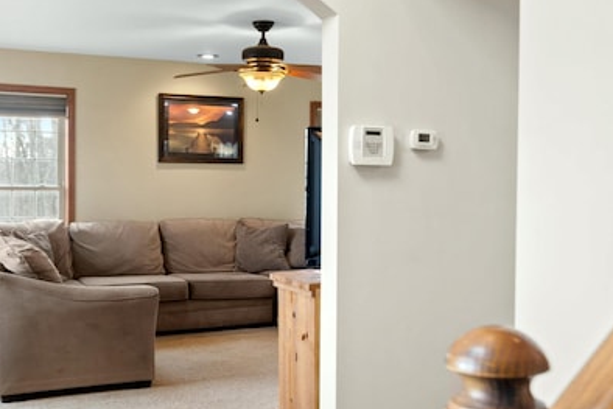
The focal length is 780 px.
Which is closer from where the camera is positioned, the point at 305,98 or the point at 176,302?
the point at 176,302

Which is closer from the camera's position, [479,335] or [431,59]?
[479,335]

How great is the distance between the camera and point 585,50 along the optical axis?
211cm

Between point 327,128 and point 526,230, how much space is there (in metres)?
1.18

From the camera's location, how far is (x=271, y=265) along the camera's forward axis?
22.9ft

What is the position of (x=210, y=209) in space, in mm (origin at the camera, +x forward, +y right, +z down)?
(7359, -913, 45)

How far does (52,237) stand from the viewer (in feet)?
20.5

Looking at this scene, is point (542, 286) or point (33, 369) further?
point (33, 369)

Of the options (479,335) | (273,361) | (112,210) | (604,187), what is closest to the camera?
(479,335)

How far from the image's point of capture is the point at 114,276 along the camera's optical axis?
6.49 metres

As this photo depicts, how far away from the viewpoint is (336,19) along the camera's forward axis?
3.19 metres

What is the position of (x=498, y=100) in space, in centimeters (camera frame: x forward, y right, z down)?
(360, 88, -48)

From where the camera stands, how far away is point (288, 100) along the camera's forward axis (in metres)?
7.72

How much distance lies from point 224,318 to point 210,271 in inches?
23.8

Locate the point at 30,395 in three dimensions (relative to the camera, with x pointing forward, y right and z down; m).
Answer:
(4.24, -1.54, 1.07)

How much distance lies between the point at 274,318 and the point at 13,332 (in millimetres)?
2874

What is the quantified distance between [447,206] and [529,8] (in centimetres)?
130

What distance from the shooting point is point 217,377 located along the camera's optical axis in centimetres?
482

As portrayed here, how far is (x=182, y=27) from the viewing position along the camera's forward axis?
5.79 m

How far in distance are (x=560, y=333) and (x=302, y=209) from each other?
5.65 metres

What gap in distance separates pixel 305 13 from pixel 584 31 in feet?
11.2

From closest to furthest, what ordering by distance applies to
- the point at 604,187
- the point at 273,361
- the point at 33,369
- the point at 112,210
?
the point at 604,187, the point at 33,369, the point at 273,361, the point at 112,210

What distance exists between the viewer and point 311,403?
345 centimetres
